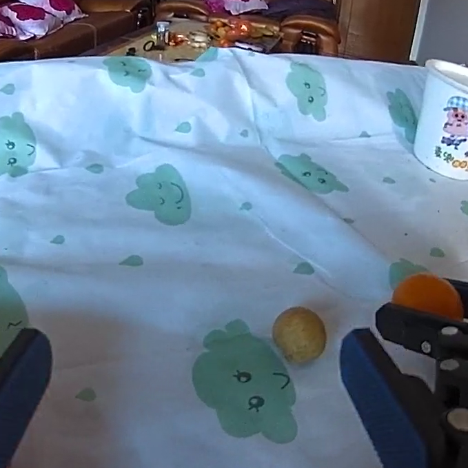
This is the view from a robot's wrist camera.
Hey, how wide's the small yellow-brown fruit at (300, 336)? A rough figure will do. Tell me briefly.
Somewhere near 2 cm.
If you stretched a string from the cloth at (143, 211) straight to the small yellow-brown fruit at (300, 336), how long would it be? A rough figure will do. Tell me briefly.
~14 cm
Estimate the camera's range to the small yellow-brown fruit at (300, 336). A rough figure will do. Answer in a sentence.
That's 18 cm.
